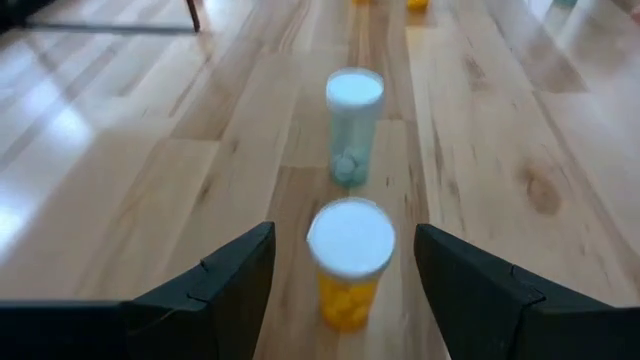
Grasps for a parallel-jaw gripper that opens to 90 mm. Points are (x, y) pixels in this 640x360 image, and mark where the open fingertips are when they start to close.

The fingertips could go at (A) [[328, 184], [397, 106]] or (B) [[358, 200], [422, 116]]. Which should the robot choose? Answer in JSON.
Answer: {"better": "A", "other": "slips"}

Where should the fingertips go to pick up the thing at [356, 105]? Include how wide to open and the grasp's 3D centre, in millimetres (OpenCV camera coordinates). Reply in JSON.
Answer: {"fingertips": [[308, 132], [398, 137]], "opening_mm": 47, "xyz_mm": [16, -25, 172]}

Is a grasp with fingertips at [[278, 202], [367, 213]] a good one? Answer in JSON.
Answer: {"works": false, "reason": "slips"}

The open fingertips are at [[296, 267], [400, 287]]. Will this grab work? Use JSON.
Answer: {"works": true}

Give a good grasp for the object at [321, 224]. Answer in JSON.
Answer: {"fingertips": [[283, 268], [413, 281]]}

